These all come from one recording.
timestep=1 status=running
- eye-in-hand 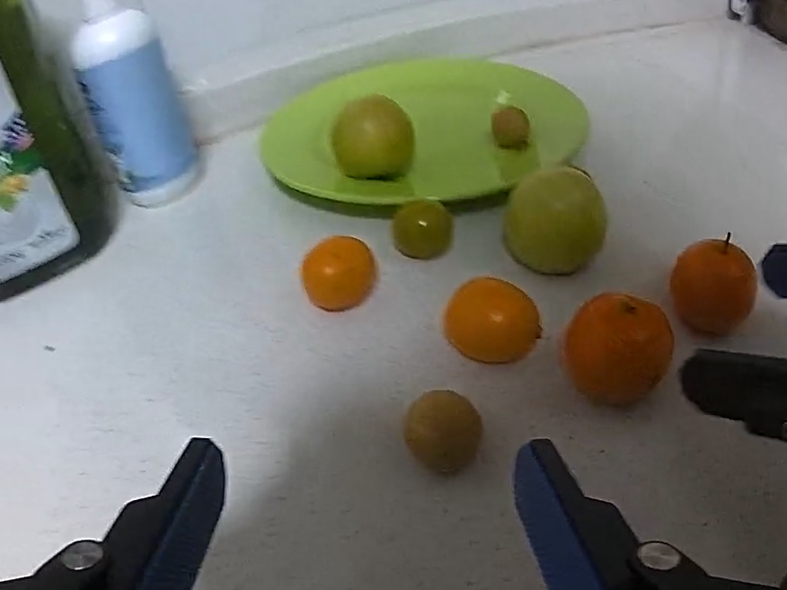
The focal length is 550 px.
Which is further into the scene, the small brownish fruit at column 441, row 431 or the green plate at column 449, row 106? The green plate.
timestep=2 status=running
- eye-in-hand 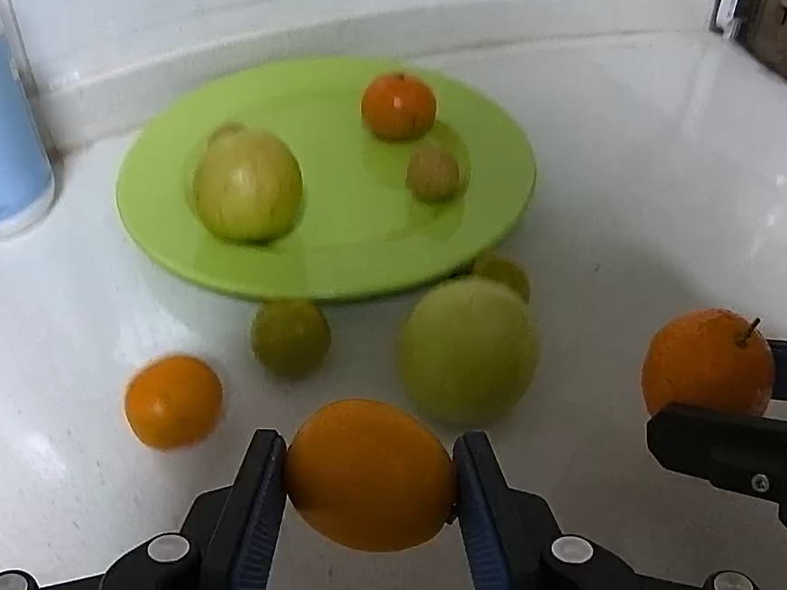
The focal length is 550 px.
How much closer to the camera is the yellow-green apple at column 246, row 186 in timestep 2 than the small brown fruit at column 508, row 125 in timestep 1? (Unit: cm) 10.0 cm.
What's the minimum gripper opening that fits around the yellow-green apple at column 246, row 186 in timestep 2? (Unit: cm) 4.9 cm.
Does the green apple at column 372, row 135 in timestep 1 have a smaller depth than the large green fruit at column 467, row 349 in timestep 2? No.
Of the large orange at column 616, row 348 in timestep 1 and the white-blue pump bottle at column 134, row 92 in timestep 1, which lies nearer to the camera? The large orange.
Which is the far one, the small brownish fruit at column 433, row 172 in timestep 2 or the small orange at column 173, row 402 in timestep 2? The small brownish fruit.
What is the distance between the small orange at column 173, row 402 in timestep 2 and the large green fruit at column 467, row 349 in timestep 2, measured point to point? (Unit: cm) 9.6 cm.
